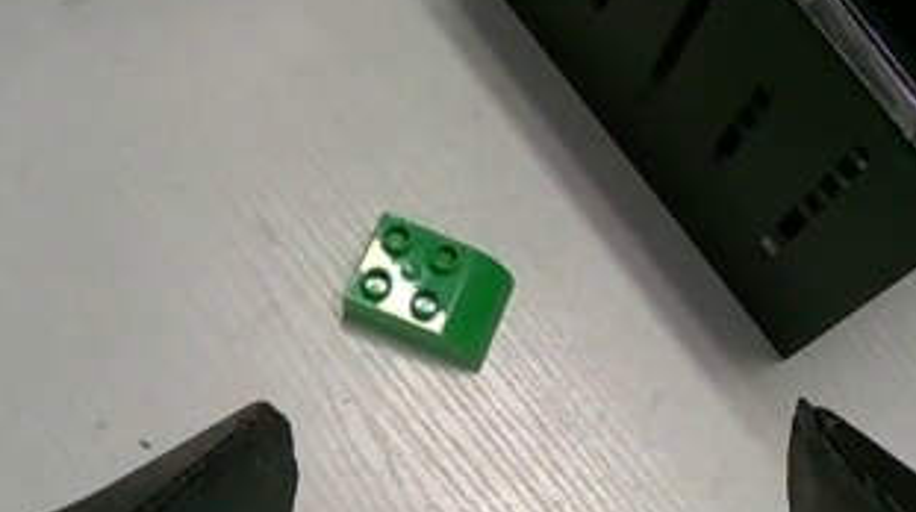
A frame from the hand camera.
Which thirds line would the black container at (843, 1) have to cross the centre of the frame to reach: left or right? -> left
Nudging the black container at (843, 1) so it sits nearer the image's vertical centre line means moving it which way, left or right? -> left
